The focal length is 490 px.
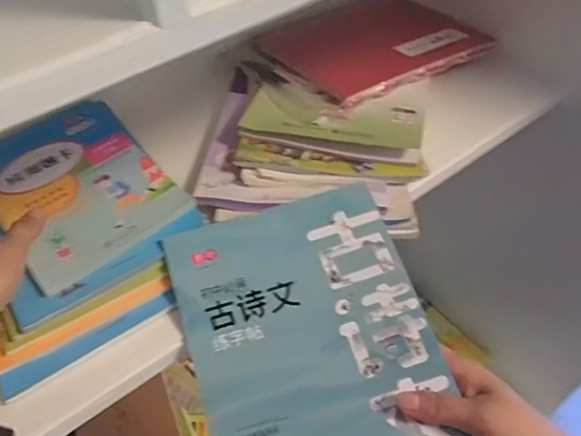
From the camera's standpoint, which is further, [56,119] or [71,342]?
[56,119]

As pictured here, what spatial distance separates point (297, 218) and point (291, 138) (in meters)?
0.109

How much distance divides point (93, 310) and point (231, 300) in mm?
113

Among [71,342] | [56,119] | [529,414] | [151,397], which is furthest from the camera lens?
[151,397]

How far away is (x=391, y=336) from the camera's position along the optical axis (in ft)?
1.256

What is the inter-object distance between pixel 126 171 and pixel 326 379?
0.875ft

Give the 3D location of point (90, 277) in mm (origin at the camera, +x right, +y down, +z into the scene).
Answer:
(-167, 50, 403)

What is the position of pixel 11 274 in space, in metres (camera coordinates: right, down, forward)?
(-0.178, 0.036, 0.307)

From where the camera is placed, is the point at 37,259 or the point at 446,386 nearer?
the point at 446,386

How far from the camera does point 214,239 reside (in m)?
0.421

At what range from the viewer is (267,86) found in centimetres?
56.3

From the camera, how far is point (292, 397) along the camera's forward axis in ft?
1.232

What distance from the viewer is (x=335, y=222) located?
1.392 feet

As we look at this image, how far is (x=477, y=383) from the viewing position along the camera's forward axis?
35.4 cm

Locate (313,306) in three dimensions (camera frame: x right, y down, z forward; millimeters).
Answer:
(19, 72, 404)

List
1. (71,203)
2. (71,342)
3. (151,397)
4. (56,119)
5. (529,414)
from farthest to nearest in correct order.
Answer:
1. (151,397)
2. (56,119)
3. (71,203)
4. (71,342)
5. (529,414)

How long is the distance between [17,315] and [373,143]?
355 millimetres

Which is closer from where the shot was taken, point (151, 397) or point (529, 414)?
point (529, 414)

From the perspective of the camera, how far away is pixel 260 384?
1.251 feet

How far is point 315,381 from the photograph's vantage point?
14.97 inches

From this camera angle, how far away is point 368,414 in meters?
0.362

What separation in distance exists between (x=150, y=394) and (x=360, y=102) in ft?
1.798

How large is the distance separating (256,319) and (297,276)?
49 millimetres
